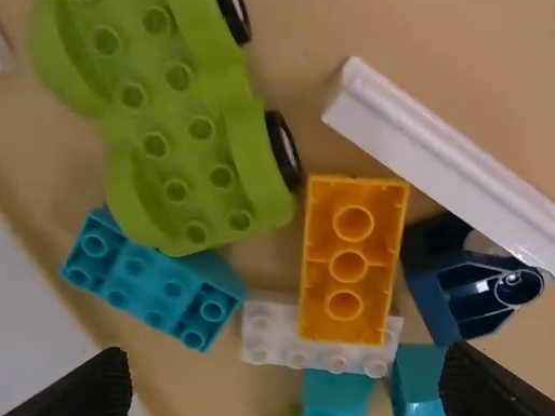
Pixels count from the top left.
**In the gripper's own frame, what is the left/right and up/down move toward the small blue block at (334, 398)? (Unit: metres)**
right 0.019, down 0.067

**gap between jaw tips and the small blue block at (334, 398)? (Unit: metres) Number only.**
0.085

